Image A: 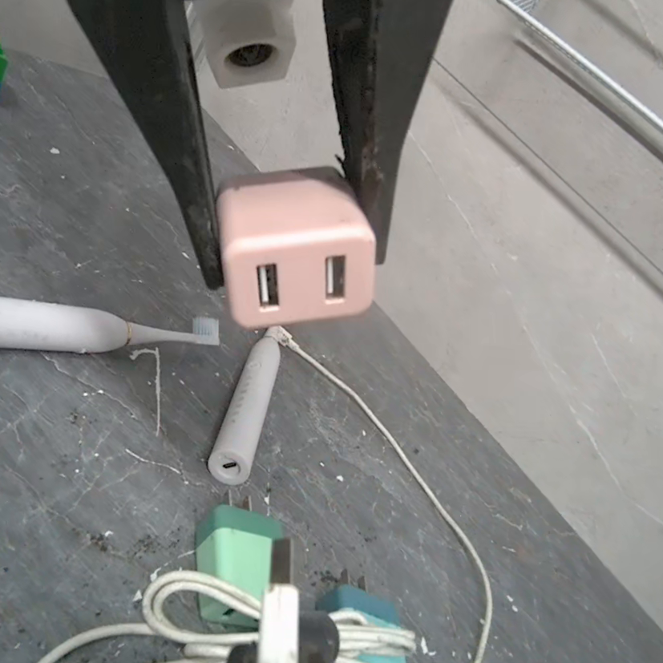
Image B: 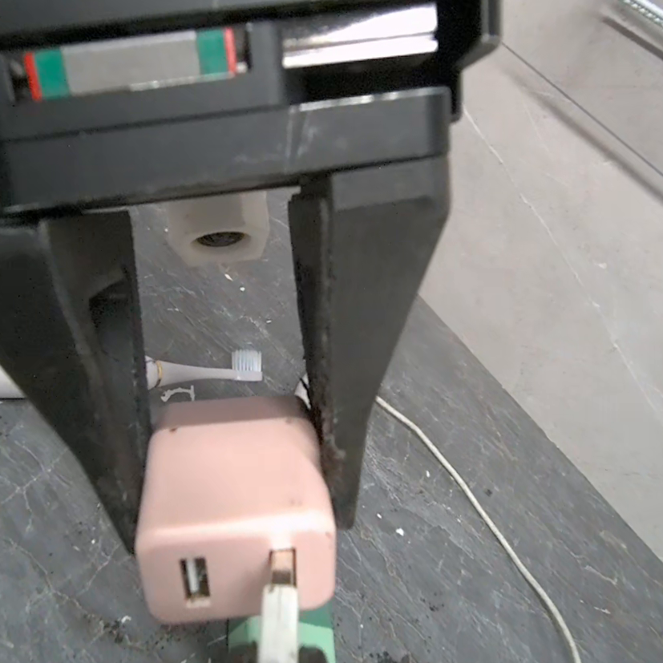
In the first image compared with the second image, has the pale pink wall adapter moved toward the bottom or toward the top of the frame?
Toward the top
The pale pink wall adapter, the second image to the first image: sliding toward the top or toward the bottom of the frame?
Toward the top
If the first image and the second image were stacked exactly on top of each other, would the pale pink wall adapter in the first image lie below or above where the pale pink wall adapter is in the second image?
Above
